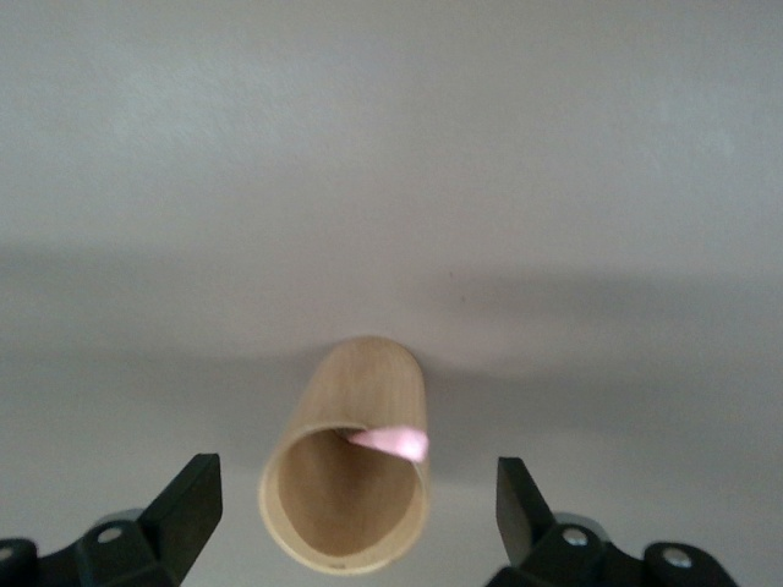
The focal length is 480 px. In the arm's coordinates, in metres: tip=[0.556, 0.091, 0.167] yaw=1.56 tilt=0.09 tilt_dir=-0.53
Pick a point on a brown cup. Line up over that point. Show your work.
Brown cup: at (349, 491)
Where the gripper would land: (386, 338)
Gap right in the image ≈ -0.020 m
Gap up in the image ≈ -0.076 m
Image right, in the arm's axes = (cos(yaw), sin(yaw)) = (cos(1.56), sin(1.56)) = (0.011, 1.000)
Image up, in the arm's axes = (-sin(yaw), cos(yaw)) = (-1.000, 0.011)
Move = gap right · image right + gap up · image up = -0.020 · (0.011, 1.000) + (-0.076) · (-1.000, 0.011) = (0.076, -0.021) m
New position = tip + move = (0.556, 0.091) + (0.076, -0.021) = (0.632, 0.070) m
Distance to move = √(0.076² + (-0.021)²) = 0.079 m
Lined up before the move (within 0.02 m)? 0.079 ≥ 0.02, so no
